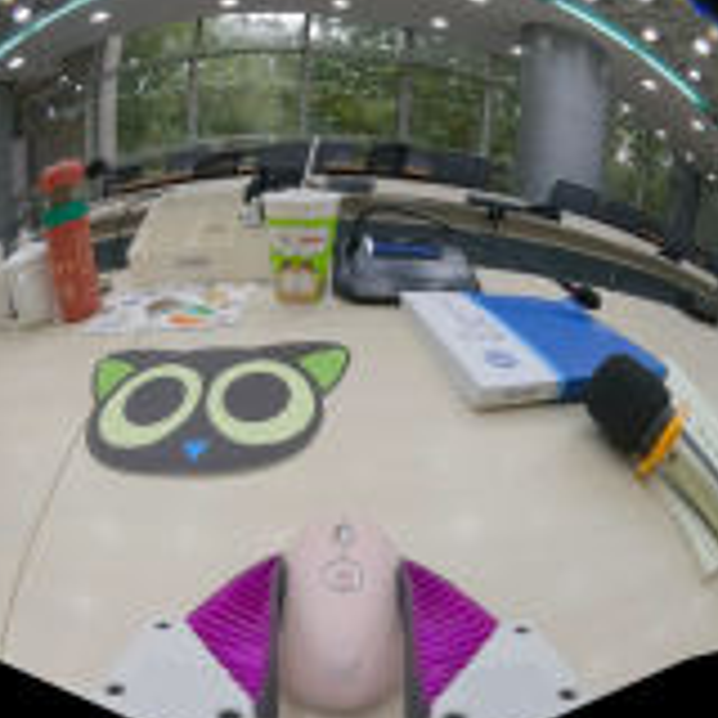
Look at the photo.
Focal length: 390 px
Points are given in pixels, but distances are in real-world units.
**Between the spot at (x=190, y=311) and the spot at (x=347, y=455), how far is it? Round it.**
It comes to 30 centimetres.

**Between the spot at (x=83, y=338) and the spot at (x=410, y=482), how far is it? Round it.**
It comes to 41 centimetres.

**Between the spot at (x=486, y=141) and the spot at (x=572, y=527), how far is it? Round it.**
It comes to 573 centimetres.

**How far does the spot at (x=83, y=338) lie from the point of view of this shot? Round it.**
Depth: 39 centimetres.

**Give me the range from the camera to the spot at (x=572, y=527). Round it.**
The depth is 22 centimetres.

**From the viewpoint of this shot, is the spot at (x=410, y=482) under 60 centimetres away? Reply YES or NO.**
YES

